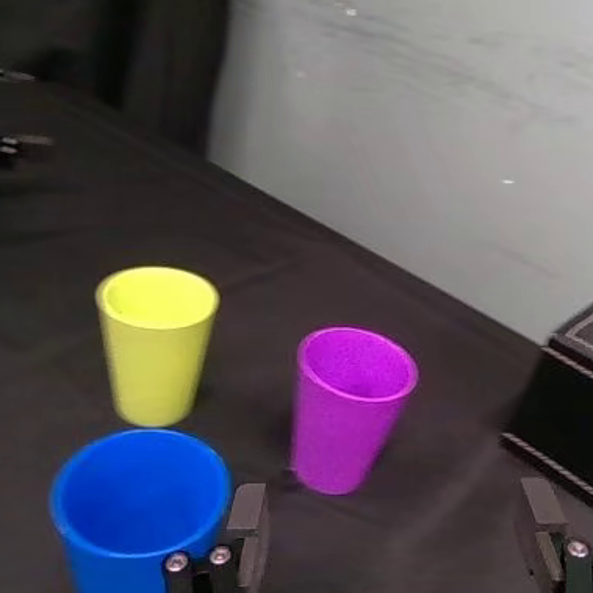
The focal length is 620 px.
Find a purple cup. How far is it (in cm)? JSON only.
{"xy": [354, 409], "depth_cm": 31.3}
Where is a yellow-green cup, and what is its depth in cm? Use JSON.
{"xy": [157, 343], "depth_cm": 33.1}
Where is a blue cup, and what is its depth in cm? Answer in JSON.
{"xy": [141, 534], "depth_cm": 29.0}
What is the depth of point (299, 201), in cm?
106.6
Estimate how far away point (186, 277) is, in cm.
37.5
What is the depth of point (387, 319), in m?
0.54
